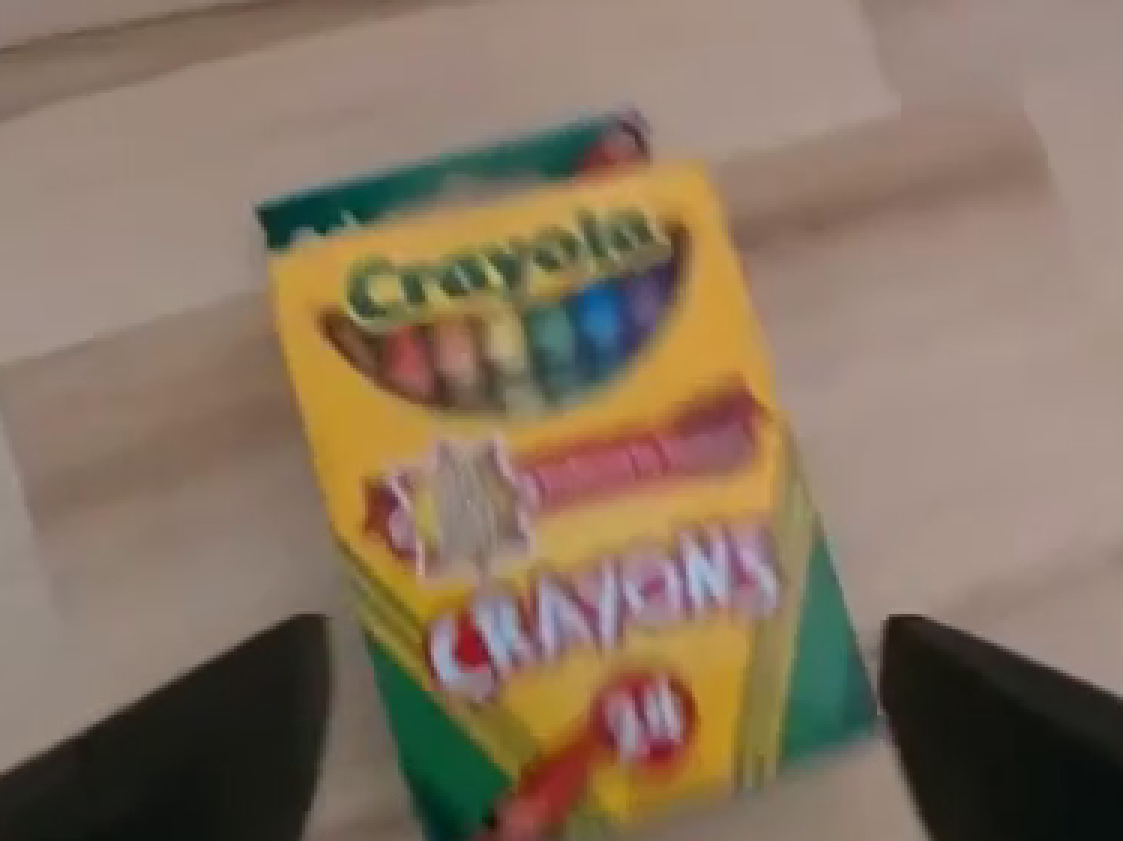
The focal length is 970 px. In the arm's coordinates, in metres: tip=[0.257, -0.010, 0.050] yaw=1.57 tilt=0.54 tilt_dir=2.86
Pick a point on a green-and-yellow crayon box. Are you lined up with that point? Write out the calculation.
Green-and-yellow crayon box: at (615, 641)
Where the gripper would land: (564, 664)
Gap right in the image ≈ 0.007 m
Gap up in the image ≈ 0.003 m
Image right, in the arm's axes = (cos(yaw), sin(yaw)) = (cos(1.57), sin(1.57)) = (0.001, 1.000)
Image up, in the arm's axes = (-sin(yaw), cos(yaw)) = (-1.000, 0.001)
Move = gap right × image right + gap up × image up = 0.007 × (0.001, 1.000) + 0.003 × (-1.000, 0.001) = (-0.003, 0.007) m
Goal = tip + move = (0.257, -0.010) + (-0.003, 0.007) = (0.254, -0.003) m
Distance to move = √((-0.003)² + 0.007²) = 0.008 m
Lined up (within 0.02 m)? 0.008 < 0.02, so yes
